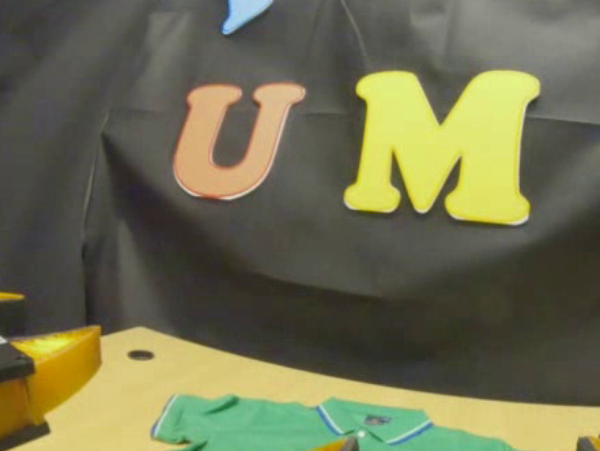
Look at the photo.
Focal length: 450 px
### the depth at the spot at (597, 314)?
597 mm

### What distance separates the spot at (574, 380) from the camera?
618 mm

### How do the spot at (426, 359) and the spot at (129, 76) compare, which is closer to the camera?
the spot at (426, 359)

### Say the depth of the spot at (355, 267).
813 mm

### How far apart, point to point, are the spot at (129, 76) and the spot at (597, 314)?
1335 mm

